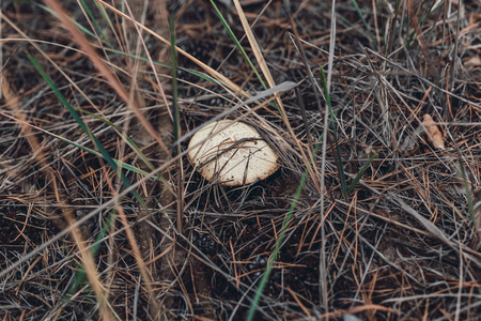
Of the white mushroom cap and the green grass blade located at (84, 127), the one farther from the camera is the white mushroom cap.
Of the dried leaf located at (433, 133) and the blade of grass over mushroom located at (176, 118), the one farther from the camera is the dried leaf.
Of point (279, 31) and point (340, 240), the one farther from the camera is point (279, 31).
Point (167, 220) lies at roughly 45 centimeters from the camera.
distance from point (167, 220) to the green grass blade located at (84, 127) is roughly 10 centimeters
Point (455, 197) is at a depth of 44 centimeters.
